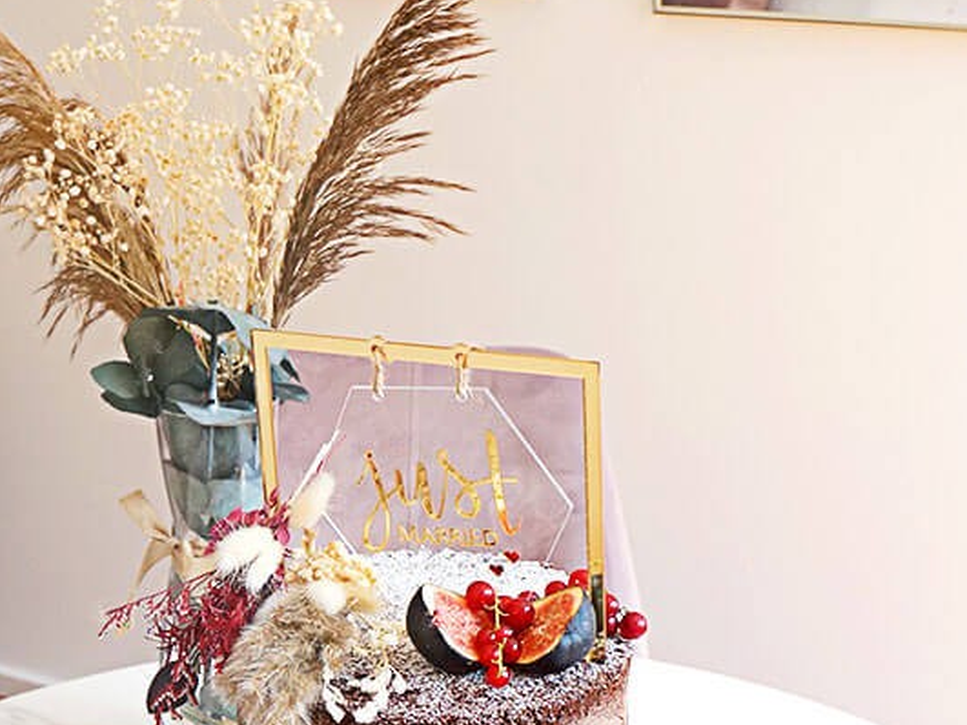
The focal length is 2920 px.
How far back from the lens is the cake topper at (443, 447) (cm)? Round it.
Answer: 129cm
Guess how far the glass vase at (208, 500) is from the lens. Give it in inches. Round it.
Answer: 62in
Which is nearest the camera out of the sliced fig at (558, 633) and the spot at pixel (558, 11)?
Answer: the sliced fig at (558, 633)
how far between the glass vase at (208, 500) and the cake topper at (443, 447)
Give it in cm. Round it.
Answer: 31cm
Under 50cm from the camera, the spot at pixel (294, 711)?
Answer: no
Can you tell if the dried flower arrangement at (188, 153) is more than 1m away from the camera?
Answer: yes
